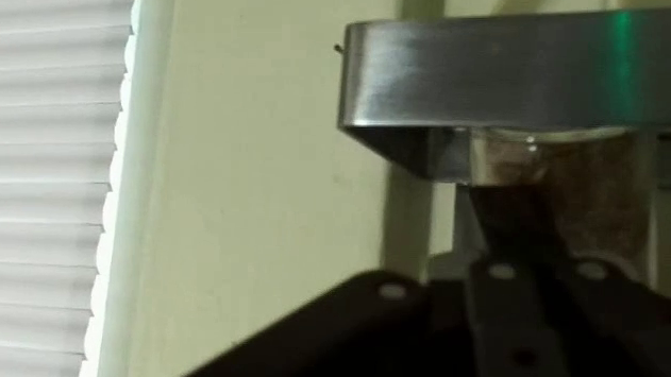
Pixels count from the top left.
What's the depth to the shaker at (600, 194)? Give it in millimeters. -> Estimated at 168 mm.
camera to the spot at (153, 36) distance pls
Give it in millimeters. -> Roughly 407 mm.
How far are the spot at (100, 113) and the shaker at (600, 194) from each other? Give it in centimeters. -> About 31 cm, straight-line.
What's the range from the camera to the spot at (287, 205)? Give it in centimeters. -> The camera is 25 cm from the spot at (287, 205).
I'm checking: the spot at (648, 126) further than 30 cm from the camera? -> no
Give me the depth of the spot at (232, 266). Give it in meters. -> I'd estimate 0.26 m.
